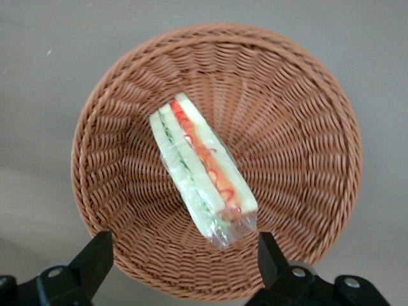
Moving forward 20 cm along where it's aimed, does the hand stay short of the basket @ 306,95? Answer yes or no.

No

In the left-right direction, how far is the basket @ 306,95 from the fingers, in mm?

right 114

